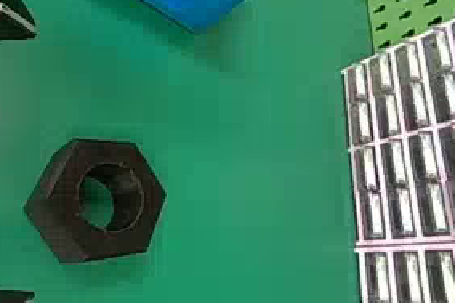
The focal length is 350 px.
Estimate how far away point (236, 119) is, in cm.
42.9
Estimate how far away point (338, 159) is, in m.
0.571
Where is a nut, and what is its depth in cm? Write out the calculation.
Pixel: (111, 162)
Edges: (28, 201), (162, 201)
Size in the image = 162 - 28 = 134 px
Physical size ≈ 9.6 cm
Depth = focal length × physical size / size in the image = 350 × 9.6 / 134 = 25.1 cm
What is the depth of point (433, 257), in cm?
46.0
